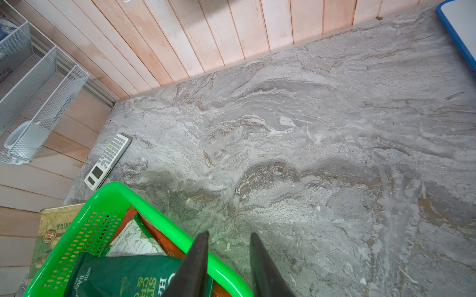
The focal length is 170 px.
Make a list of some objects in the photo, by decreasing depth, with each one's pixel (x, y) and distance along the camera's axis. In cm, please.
white remote control: [114, 151]; 52.1 cm
green plastic basket: [92, 229]; 32.5 cm
green and white packet: [135, 239]; 29.7 cm
dark green package: [138, 276]; 24.3 cm

